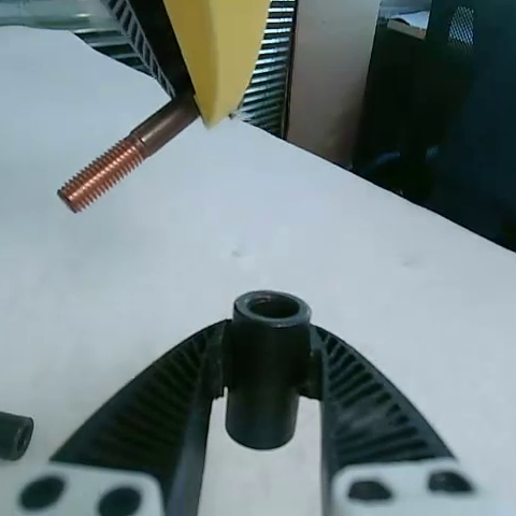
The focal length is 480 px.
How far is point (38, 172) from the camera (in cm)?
37.0
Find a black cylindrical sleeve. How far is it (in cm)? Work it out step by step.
Position in the image: (269, 376)
Edges: (264, 449), (269, 292)
Size in the image = √((269 − 264)² + (449 − 292)²) = 157 px
Real size ≈ 4.2 cm
Depth = focal length × real size ÷ size in the image = 480 × 4.2 ÷ 157 = 12.8 cm
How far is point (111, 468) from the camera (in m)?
0.080
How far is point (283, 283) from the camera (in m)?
0.324
